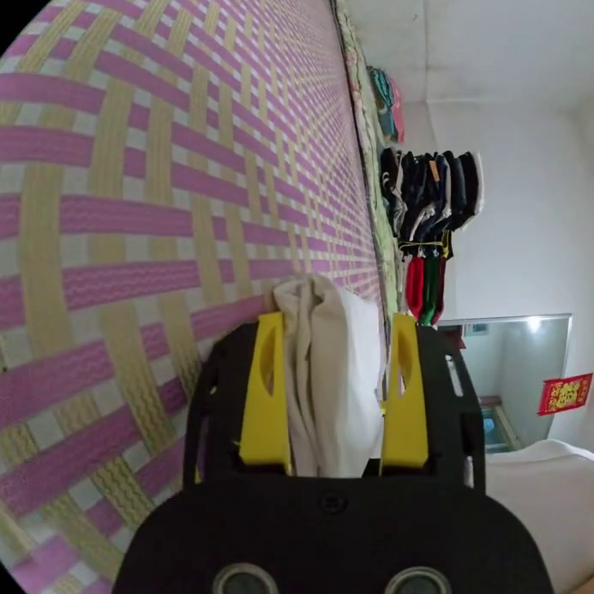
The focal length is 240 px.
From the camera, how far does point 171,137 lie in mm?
92

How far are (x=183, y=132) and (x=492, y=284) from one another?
2319mm

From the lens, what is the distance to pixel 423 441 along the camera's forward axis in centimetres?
5.7

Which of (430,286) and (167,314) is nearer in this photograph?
(167,314)

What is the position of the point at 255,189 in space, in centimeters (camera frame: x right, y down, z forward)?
(-3.1, -7.3, 15.8)

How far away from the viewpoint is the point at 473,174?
738mm

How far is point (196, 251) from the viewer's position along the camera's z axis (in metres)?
0.108

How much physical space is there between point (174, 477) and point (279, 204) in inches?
7.41

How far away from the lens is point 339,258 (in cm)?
34.3

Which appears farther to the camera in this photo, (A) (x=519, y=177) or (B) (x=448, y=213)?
(A) (x=519, y=177)

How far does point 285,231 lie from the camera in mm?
196

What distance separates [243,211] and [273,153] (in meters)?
0.079

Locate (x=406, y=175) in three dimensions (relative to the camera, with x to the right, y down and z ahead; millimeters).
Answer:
(383, -457, 759)

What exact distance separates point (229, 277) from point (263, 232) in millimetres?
51

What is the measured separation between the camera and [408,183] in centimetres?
76.2

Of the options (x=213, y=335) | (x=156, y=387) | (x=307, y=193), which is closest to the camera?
(x=156, y=387)

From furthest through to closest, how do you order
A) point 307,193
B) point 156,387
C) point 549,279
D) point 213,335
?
point 549,279 → point 307,193 → point 213,335 → point 156,387

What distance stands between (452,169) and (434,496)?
3.569ft

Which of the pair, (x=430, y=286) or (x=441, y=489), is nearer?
(x=441, y=489)

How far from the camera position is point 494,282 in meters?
1.621

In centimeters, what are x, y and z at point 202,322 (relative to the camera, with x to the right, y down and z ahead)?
(-4.3, 1.1, 10.6)

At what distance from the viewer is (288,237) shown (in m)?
0.199

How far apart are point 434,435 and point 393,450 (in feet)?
0.047
